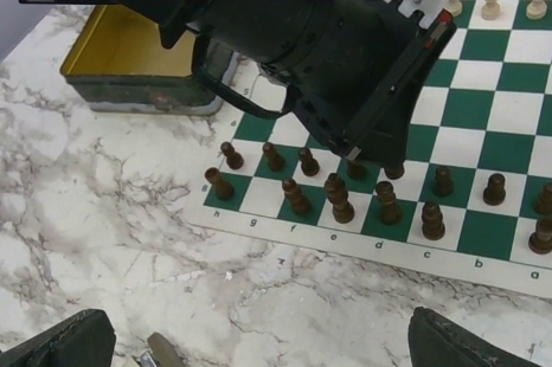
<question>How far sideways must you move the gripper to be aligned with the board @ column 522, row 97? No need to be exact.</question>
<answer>Around 207 mm to the right.</answer>
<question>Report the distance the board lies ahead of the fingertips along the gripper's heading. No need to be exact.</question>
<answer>Approximately 285 mm.</answer>
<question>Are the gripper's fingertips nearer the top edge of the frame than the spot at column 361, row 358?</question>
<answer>Yes.</answer>
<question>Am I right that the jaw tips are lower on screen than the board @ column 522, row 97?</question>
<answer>Yes.</answer>
